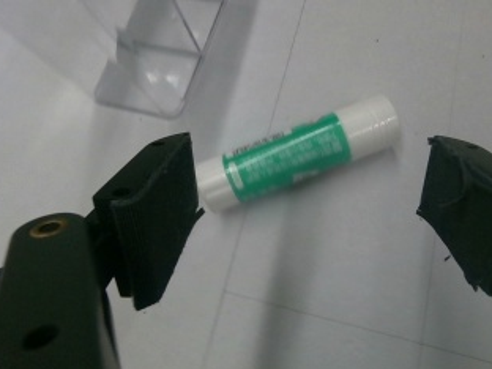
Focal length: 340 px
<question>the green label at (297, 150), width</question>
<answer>0.9 in</answer>
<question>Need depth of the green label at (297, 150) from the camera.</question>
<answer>6.0 in</answer>
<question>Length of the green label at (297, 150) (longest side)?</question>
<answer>2.2 in</answer>
